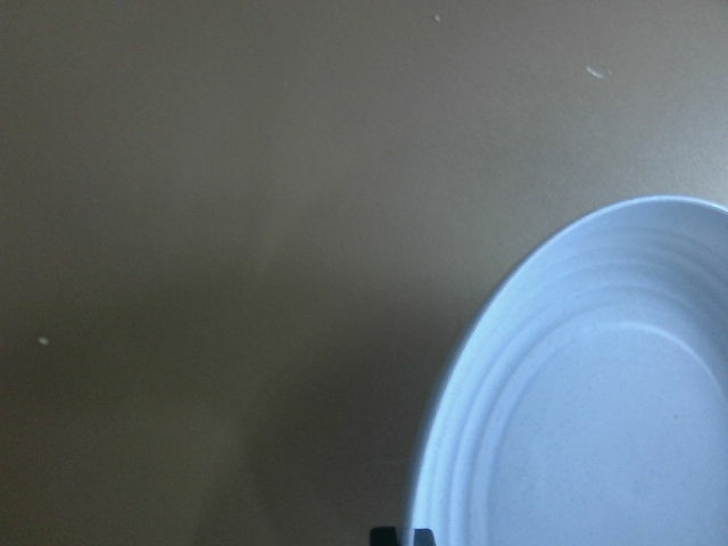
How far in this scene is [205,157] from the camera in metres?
0.206

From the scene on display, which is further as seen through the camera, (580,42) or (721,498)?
(580,42)

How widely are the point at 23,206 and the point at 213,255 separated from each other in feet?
0.218

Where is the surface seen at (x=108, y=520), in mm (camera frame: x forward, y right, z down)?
(188, -91, 87)

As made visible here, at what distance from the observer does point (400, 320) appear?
0.227m

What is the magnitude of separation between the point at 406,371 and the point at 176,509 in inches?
4.07

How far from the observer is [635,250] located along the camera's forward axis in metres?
0.195

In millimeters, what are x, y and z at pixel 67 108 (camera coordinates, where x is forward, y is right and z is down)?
(191, -107, -61)

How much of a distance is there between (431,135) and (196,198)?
107mm

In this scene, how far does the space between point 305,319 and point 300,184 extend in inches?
2.18

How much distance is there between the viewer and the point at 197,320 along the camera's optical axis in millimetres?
201

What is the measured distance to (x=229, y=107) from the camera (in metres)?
0.211

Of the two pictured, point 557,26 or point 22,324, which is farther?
point 557,26

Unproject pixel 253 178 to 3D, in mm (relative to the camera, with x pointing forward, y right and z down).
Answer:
(212, -45, -39)

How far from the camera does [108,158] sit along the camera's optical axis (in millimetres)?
194

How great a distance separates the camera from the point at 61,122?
7.49 inches

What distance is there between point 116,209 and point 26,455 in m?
0.091

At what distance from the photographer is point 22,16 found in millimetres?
188

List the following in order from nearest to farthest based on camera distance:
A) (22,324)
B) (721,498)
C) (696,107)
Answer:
(22,324)
(721,498)
(696,107)

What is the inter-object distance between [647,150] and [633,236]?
11.1cm

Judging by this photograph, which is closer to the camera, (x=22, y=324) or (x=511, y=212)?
(x=22, y=324)

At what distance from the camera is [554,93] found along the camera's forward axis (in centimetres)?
26.1

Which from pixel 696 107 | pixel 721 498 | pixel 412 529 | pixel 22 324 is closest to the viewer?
pixel 412 529
